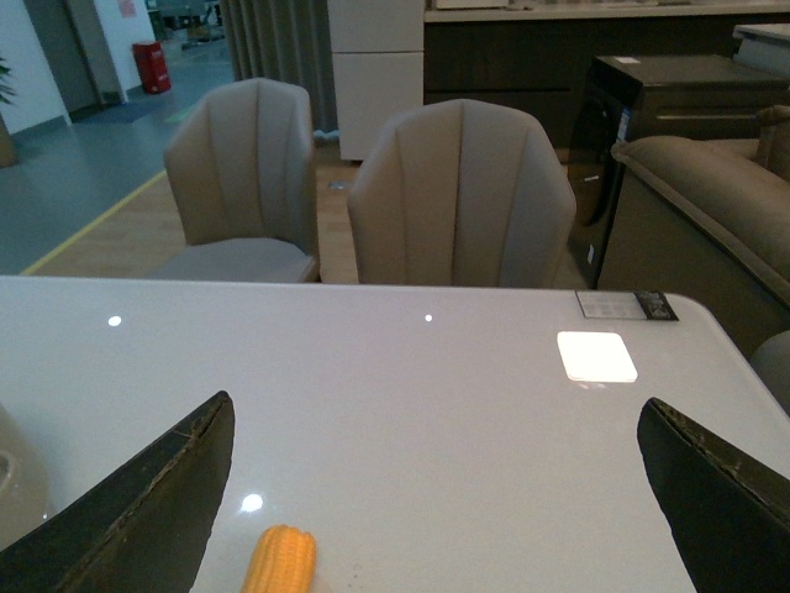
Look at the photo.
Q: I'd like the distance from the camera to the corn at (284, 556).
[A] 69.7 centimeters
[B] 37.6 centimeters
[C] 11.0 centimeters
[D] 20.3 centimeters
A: B
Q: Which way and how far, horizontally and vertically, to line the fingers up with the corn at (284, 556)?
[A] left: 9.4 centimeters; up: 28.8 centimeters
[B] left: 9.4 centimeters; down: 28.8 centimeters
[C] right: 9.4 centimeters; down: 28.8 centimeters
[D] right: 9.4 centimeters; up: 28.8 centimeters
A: B
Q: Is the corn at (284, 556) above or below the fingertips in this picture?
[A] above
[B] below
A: B
